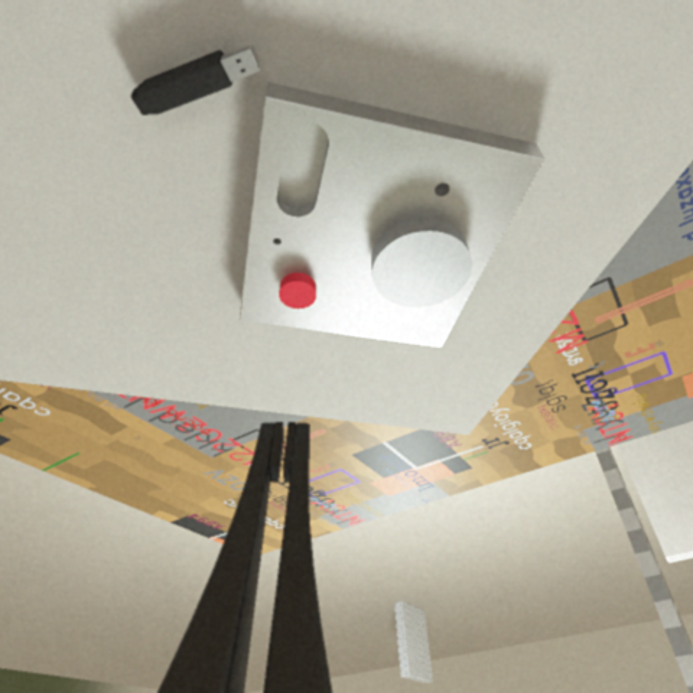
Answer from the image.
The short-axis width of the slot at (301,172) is 2 cm.
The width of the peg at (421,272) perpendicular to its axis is 5 cm.
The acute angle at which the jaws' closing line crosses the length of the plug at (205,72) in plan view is 20 deg.
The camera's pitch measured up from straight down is 49 deg.
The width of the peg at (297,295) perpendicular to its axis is 2 cm.
